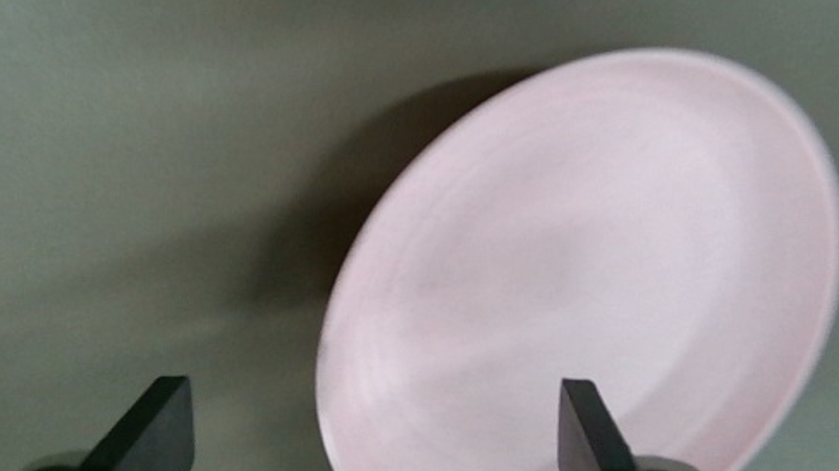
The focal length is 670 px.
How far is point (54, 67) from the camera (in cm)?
18.4
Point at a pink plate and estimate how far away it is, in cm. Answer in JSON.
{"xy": [626, 224], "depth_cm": 24.9}
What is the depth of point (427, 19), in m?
0.21
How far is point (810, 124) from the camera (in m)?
0.27
